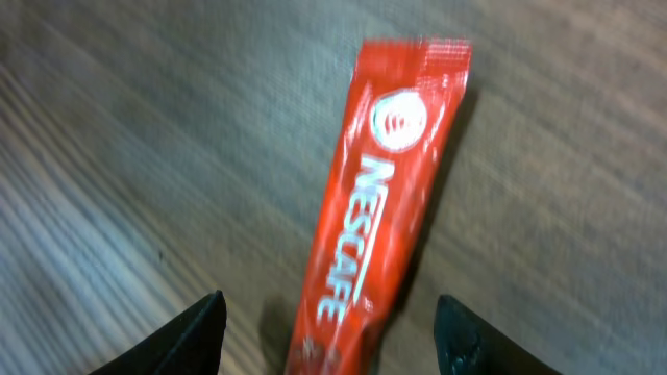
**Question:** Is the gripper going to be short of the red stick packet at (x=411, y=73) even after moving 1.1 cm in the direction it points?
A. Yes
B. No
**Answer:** A

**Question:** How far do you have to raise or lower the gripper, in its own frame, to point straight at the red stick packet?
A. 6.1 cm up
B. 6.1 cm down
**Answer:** A

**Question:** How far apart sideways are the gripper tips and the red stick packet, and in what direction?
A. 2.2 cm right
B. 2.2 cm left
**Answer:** A

